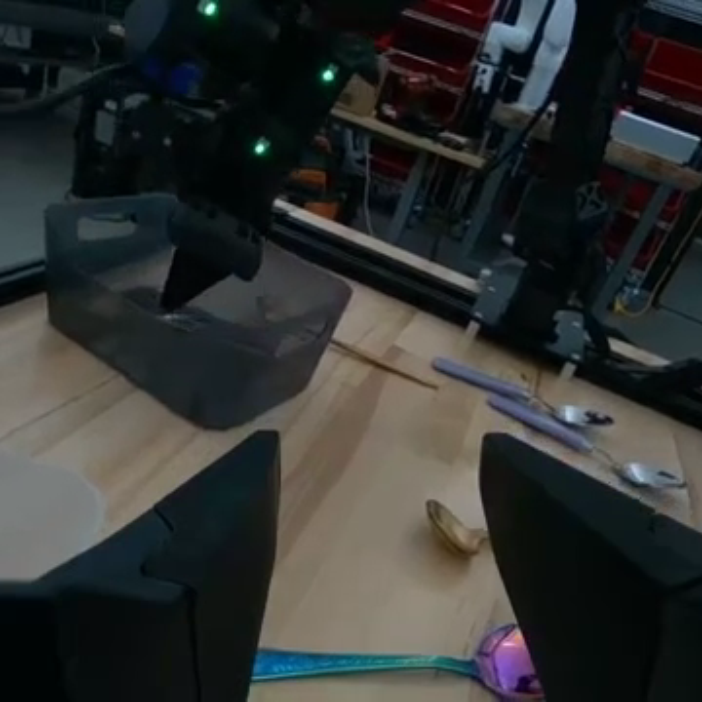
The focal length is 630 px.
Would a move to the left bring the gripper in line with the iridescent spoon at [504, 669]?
no

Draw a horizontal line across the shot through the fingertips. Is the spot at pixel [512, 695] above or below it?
below

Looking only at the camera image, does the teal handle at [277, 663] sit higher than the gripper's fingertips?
no

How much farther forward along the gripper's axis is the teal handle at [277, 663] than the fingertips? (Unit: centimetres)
11.1 cm

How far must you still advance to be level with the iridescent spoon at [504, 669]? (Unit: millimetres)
128 mm

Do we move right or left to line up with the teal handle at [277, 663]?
left

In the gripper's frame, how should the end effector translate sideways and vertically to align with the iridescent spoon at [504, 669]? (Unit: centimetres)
6.9 cm to the right / 18.0 cm down

